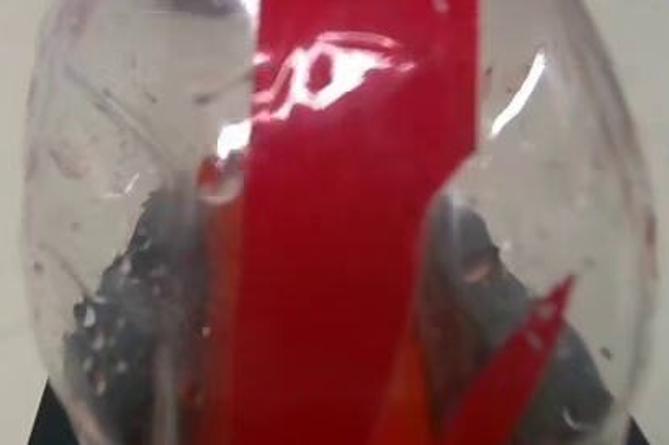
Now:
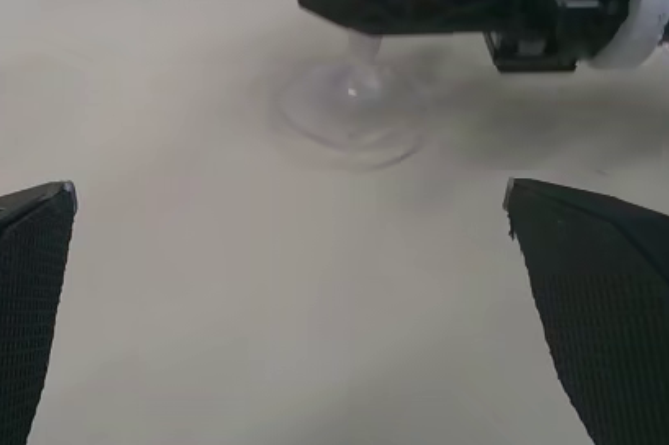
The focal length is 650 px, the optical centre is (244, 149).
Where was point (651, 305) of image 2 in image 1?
on the gripper
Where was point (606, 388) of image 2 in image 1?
on the gripper
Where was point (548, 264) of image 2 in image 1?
on the gripper
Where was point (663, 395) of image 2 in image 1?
on the gripper
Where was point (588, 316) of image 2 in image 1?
on the gripper
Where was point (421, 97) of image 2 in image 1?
out of view
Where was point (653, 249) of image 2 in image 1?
on the gripper
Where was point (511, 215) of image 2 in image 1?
on the gripper
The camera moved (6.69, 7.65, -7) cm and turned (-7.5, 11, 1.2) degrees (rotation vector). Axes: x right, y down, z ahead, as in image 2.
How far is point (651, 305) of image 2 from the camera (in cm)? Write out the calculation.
Same point in image 1: it moves with the camera, so can't triangulate
Depth ≈ 6.9 cm
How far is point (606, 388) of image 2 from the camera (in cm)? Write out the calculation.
Same point in image 1: it moves with the camera, so can't triangulate
Depth ≈ 7.7 cm
